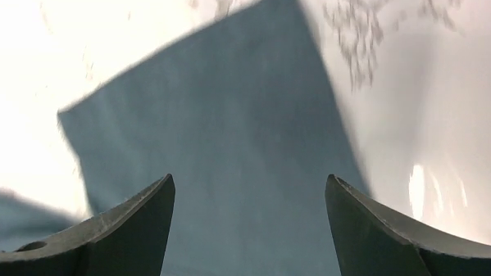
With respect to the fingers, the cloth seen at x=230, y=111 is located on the left.
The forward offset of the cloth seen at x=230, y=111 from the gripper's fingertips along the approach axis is 6.3 cm.
